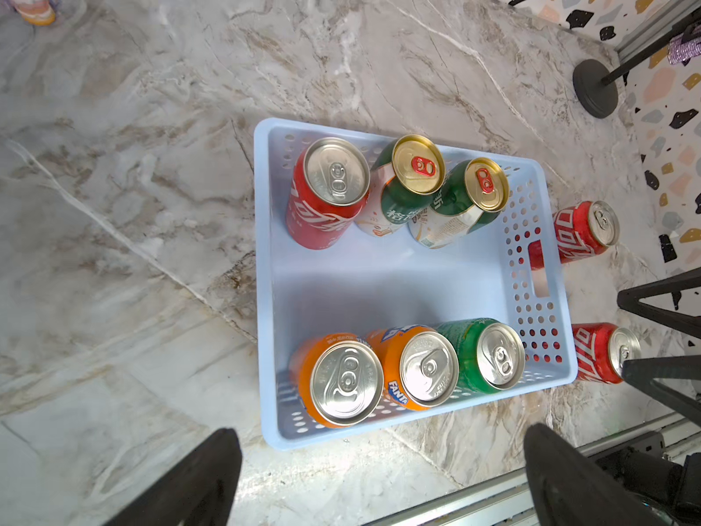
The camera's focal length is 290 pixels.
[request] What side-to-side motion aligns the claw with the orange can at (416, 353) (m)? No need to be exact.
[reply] right: 0.03 metres
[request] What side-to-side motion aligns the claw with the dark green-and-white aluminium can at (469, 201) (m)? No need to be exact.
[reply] right: 0.08 metres
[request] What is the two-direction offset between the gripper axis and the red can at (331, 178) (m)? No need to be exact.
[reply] left: 0.04 metres, then up: 0.05 metres
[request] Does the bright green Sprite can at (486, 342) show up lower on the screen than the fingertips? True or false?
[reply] false
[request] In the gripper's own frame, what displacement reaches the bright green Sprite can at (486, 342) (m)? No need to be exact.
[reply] right: 0.09 metres, then down: 0.08 metres, then forward: 0.14 metres
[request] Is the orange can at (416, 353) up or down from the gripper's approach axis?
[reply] down
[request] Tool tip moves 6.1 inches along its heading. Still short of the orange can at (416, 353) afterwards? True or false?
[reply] false
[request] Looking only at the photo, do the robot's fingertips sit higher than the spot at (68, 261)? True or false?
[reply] false
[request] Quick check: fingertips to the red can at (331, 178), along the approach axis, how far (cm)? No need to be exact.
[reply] 17 centimetres
